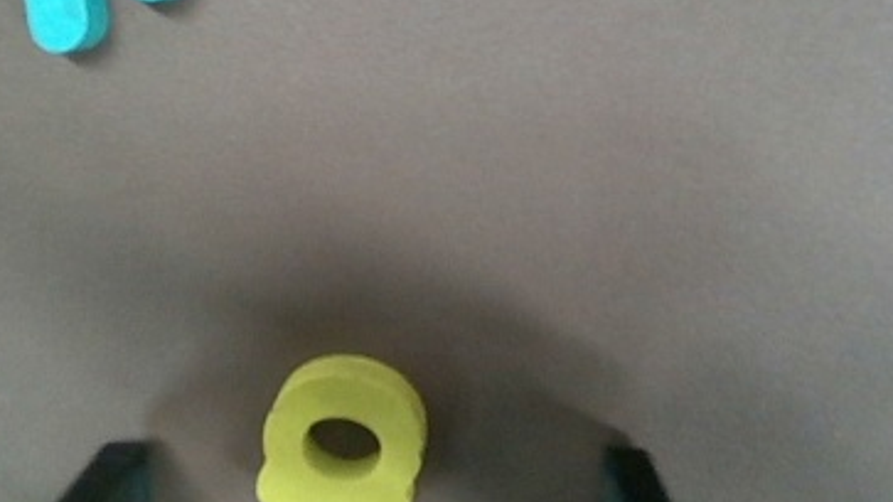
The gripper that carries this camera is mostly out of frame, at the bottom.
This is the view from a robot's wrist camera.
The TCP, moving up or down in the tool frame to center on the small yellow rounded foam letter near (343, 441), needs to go 0.5 inches up.
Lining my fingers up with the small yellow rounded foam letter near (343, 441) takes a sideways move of 0.2 inches to the left.
